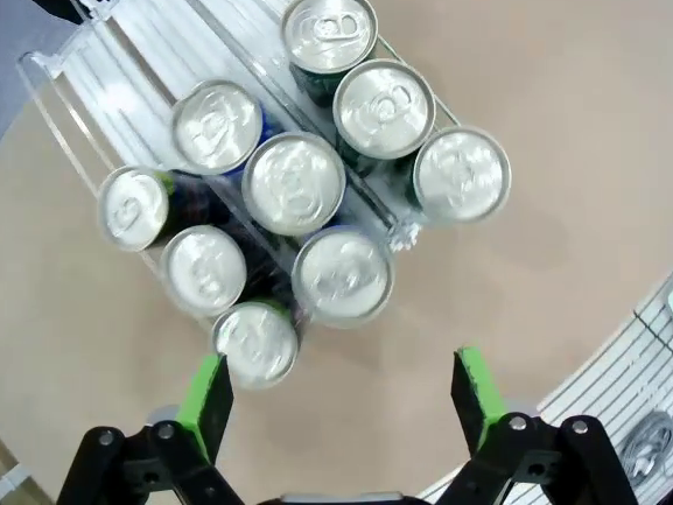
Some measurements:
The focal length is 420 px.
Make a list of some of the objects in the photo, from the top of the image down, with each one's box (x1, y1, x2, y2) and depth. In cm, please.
- silver beverage can: [332, 59, 436, 173], 20.8 cm
- silver beverage can: [171, 80, 279, 175], 21.2 cm
- silver beverage can: [408, 127, 512, 222], 20.9 cm
- silver beverage can: [241, 132, 346, 237], 21.2 cm
- silver beverage can: [98, 167, 170, 251], 23.1 cm
- silver beverage can: [160, 225, 247, 317], 23.4 cm
- silver beverage can: [292, 226, 394, 328], 21.5 cm
- silver beverage can: [211, 301, 300, 388], 23.6 cm

